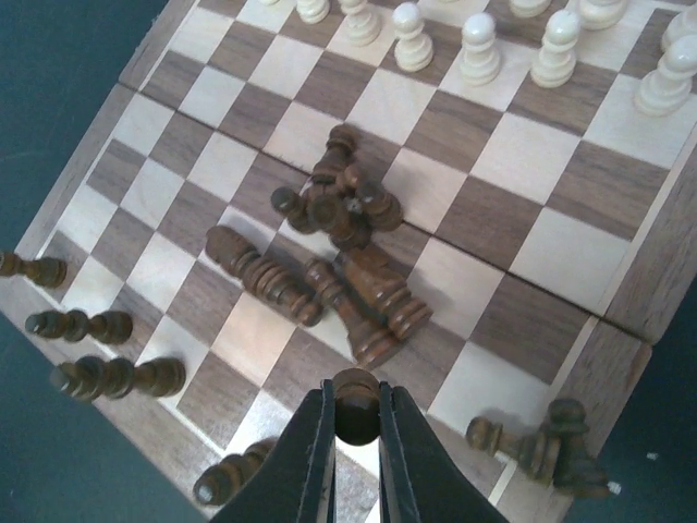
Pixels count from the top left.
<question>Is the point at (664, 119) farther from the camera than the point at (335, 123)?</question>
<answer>no</answer>
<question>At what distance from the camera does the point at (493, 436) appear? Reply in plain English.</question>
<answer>It's about 13.6 cm away.</answer>
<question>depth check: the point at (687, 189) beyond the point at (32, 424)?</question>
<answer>no</answer>
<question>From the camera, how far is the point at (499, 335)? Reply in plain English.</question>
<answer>The point at (499, 335) sits about 15.2 cm away.</answer>
